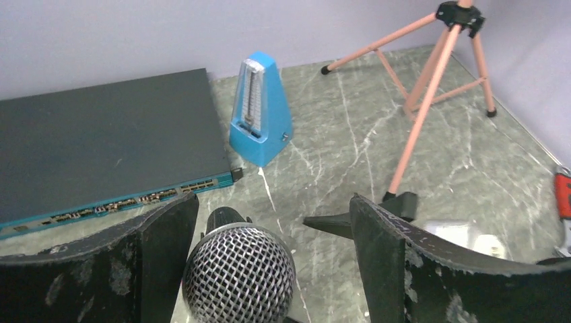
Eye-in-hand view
hey, quick one: if someone slid the pink tripod leg @ 423,21 over to the microphone @ 238,278, would it be getting closer to the camera or farther from it?
Closer
Going by the photo, to move the microphone @ 238,278 to where the pink tripod leg @ 423,21 is, would you go right or left?
Right
would the microphone @ 238,278 travel farther from the camera or closer to it on its way to the blue metronome @ 260,124?
Farther
